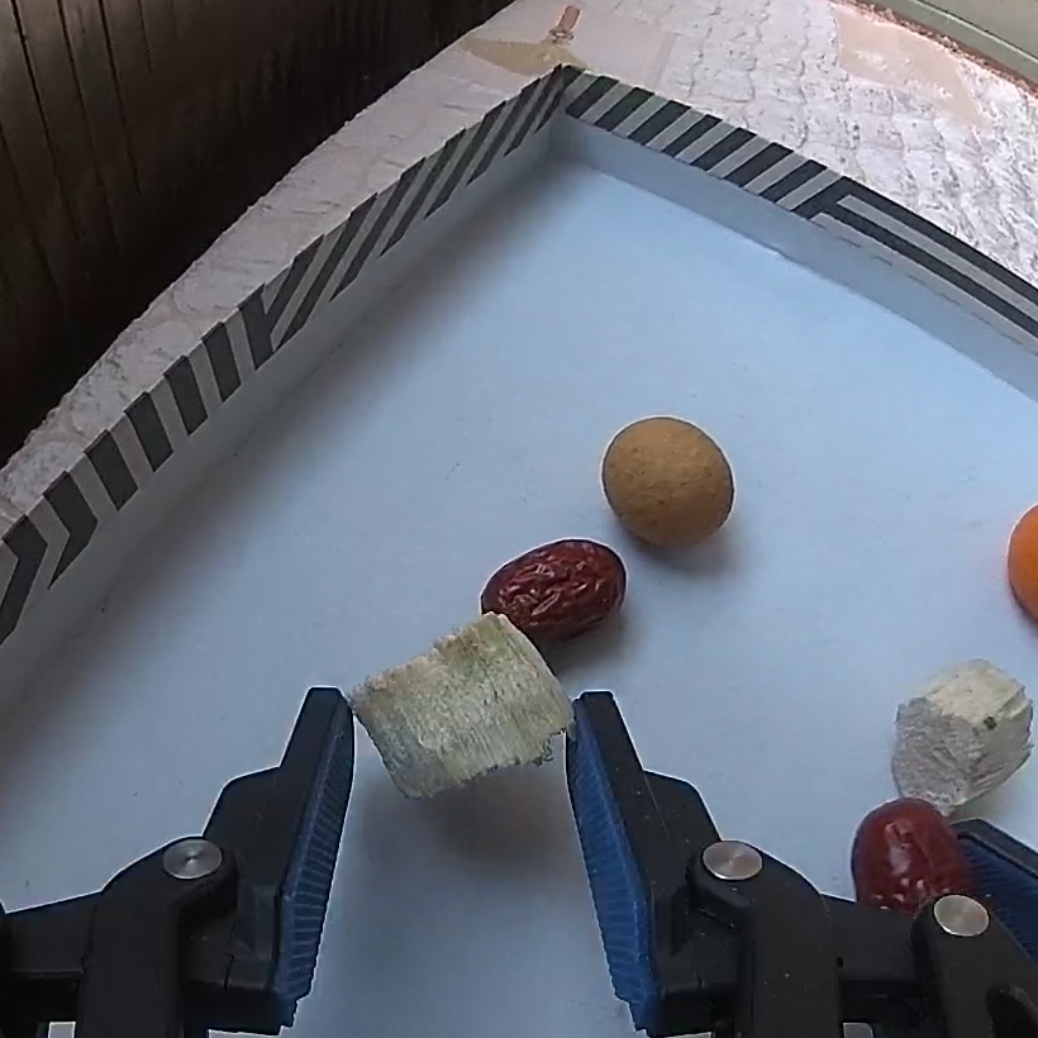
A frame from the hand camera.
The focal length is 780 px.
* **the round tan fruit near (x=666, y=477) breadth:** 2.6 cm
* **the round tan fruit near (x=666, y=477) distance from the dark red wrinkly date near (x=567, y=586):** 3.0 cm
